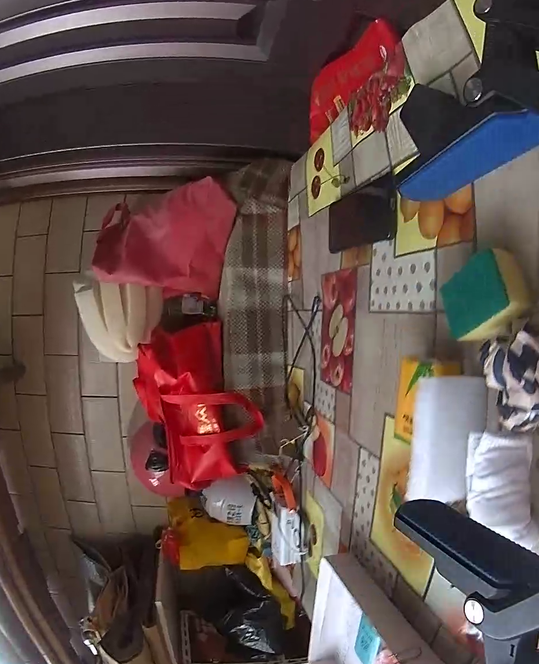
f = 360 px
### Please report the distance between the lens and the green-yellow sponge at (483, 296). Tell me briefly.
Approximately 7.4 in.

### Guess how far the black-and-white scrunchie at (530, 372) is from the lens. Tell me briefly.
5.5 in or so.

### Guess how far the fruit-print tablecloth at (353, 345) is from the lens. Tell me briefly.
About 17.0 in.

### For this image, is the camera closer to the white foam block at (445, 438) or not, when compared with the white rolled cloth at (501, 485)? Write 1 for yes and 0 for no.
0

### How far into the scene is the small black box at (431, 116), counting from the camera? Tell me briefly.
Somewhere near 8.2 in.

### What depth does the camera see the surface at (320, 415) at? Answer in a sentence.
The depth is 21.5 in.

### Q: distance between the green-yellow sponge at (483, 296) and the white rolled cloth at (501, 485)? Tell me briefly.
About 4.4 in, straight-line.

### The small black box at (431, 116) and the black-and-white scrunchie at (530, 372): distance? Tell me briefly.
Looks like 7.6 in.

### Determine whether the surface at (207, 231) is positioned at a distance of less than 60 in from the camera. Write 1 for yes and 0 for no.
1

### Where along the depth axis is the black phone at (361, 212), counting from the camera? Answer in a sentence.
The depth is 15.4 in.

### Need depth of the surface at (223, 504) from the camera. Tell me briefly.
Estimated at 37.0 in.

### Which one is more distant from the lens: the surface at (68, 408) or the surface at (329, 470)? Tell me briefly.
The surface at (68, 408), by depth.

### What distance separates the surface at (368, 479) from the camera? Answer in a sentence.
I'd estimate 14.8 in.

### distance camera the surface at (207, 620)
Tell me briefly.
Approximately 37.6 in.

